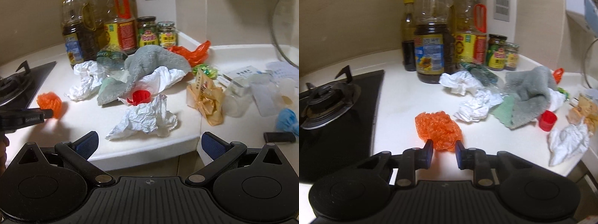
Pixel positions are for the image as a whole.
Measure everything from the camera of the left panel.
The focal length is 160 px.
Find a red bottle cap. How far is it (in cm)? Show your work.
Position in the image: (140, 97)
Edge pixels: (126, 100), (151, 94)
Size in pixels = sqrt((151 - 126)^2 + (100 - 94)^2) = 26 px
True size: about 4.7 cm
Distance = focal length * true size / size in pixels = 160 * 4.7 / 26 = 28.9 cm
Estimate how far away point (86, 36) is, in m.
0.43
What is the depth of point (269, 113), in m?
0.24
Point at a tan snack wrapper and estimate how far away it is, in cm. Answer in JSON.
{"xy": [208, 101], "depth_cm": 24.2}
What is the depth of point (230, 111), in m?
0.27
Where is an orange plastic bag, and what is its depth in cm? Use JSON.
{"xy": [195, 52], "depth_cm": 37.3}
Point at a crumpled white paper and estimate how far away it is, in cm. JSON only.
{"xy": [148, 118], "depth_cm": 20.9}
